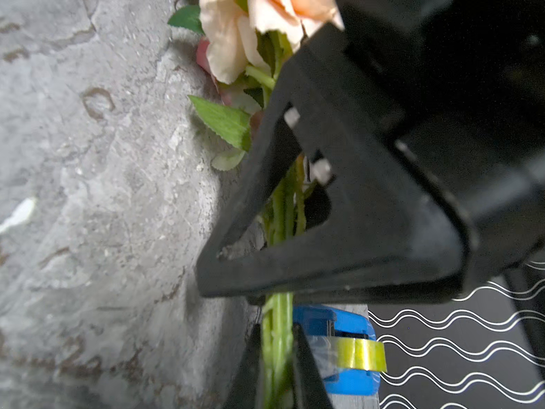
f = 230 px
How far sideways must you move the gripper to be aligned with the yellowish roll at (359,355)? [cm]
6.0 right
The yellowish roll at (359,355): how far in front of the fingers, along the direction the hand points? [cm]
4.6
Compute the up-down displacement of the yellowish roll at (359,355) from the gripper's pointing axis in the gripper's frame. [cm]
8.2 down
